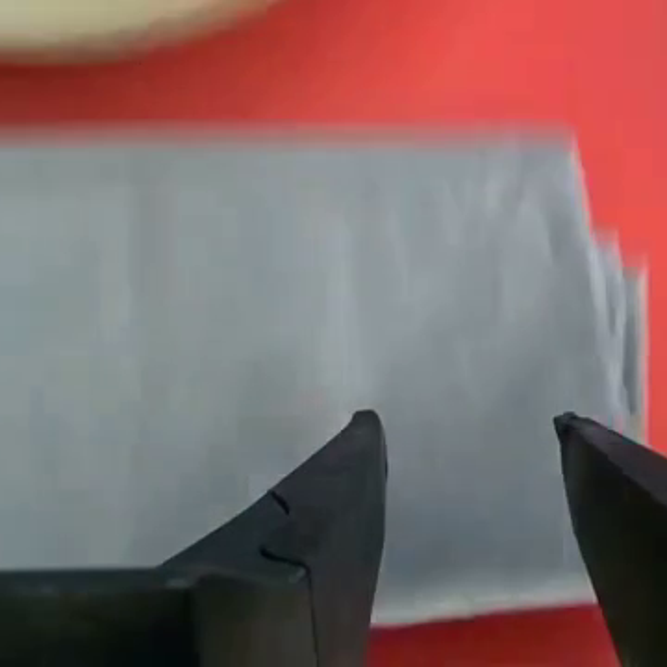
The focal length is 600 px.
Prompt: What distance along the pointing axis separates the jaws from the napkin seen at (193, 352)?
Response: Approx. 46 millimeters.

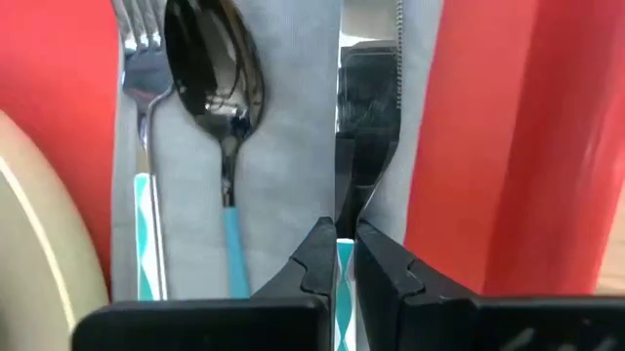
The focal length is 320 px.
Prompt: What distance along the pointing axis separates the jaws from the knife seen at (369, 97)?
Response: Approx. 8 millimeters.

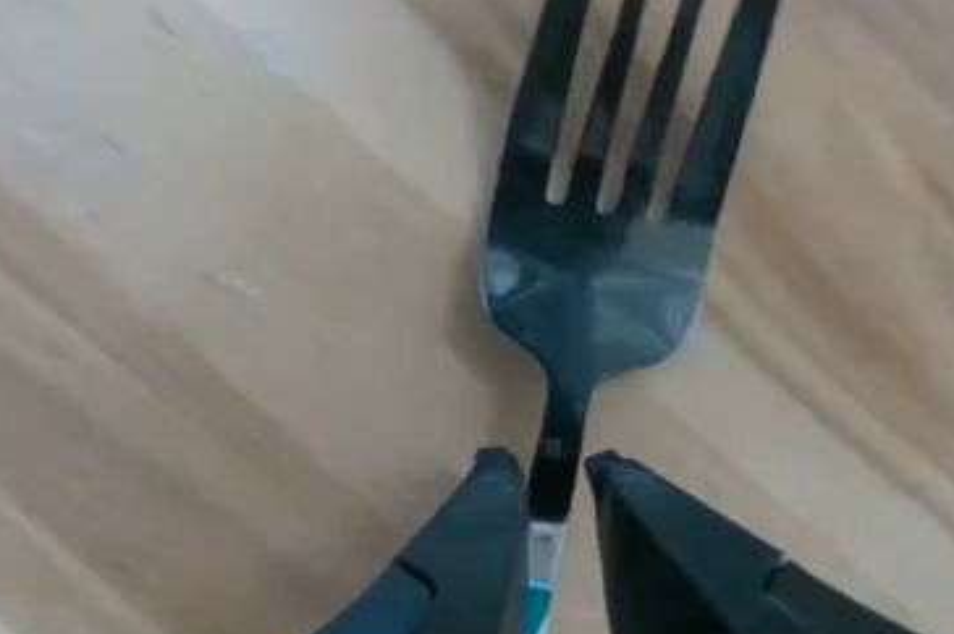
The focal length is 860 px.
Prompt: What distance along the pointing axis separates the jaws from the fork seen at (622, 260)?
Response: Approx. 5 millimeters.

